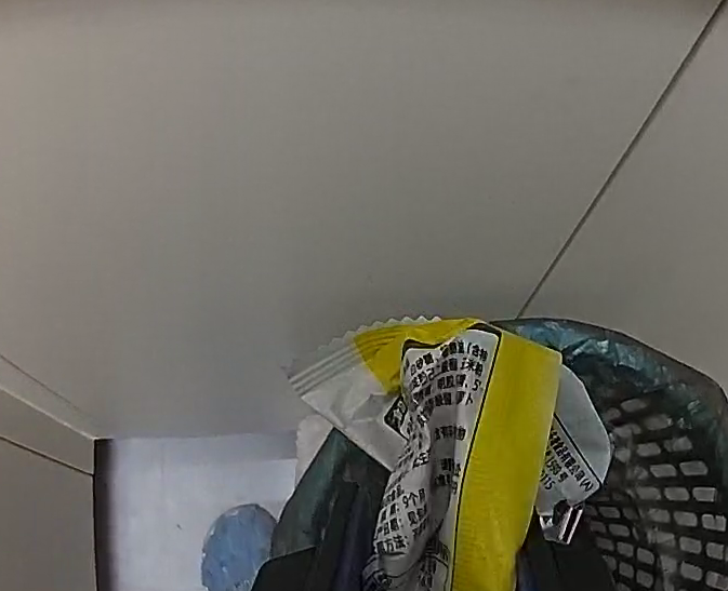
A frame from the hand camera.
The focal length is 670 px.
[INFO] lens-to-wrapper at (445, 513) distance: 0.10 m
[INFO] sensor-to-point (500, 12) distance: 0.19 m
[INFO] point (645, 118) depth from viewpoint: 0.24 m
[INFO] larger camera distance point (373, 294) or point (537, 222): Point (373, 294)
